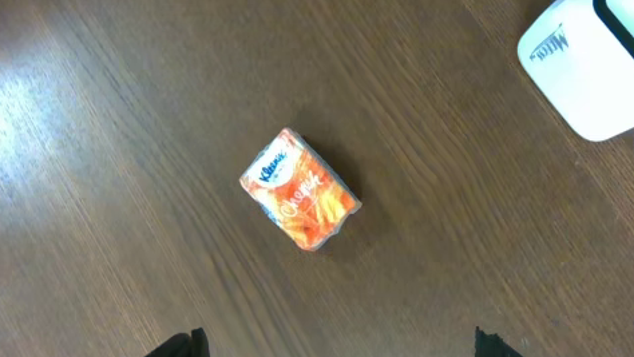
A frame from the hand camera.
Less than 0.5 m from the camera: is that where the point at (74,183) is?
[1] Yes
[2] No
1
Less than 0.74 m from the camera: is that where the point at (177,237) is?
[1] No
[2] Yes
2
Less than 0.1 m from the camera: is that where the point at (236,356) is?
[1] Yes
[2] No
2
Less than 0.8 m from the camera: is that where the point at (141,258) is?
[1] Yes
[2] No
1
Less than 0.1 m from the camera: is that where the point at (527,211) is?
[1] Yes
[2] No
2
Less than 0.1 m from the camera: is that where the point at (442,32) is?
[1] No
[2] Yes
1
